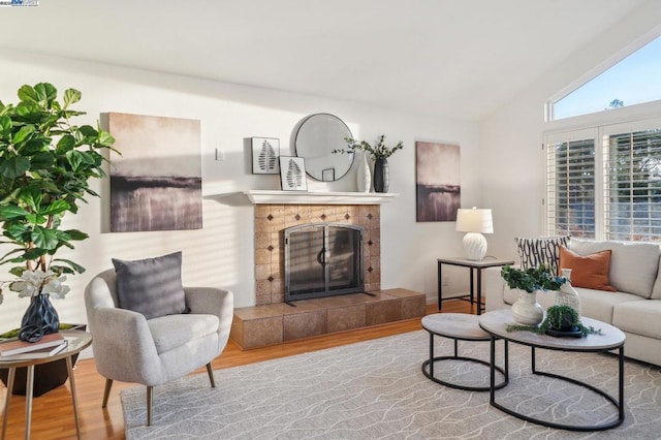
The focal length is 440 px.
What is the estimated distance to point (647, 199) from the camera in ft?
14.0

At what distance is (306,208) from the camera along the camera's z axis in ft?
14.9

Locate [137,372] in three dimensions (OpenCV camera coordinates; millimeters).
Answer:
(-1040, 822, 2365)

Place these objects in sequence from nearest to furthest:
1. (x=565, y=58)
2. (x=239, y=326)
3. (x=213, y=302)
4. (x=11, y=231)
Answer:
1. (x=11, y=231)
2. (x=213, y=302)
3. (x=239, y=326)
4. (x=565, y=58)

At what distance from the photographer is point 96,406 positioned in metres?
2.70

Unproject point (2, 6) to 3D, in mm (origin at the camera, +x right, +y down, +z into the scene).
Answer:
(-2134, -1388, 2852)

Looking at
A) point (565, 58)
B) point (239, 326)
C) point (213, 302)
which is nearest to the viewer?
point (213, 302)

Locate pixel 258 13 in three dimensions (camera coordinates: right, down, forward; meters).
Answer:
(-0.55, -1.58, 3.35)

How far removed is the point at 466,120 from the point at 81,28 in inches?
177

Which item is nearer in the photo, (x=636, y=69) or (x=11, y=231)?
(x=11, y=231)

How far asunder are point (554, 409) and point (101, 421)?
8.60 ft

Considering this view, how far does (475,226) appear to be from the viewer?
197 inches

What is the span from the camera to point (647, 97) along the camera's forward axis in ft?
14.1

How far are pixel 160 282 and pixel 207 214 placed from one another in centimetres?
120

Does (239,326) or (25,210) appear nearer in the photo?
(25,210)

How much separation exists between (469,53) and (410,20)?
965 millimetres

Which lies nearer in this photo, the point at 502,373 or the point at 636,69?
the point at 502,373

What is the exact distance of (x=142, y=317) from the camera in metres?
2.37

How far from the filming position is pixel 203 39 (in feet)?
11.5

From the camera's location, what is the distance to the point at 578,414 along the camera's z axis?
2.50 m

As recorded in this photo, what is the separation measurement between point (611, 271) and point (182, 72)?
4210 millimetres

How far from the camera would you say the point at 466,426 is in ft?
7.81

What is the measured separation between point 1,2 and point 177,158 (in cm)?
156
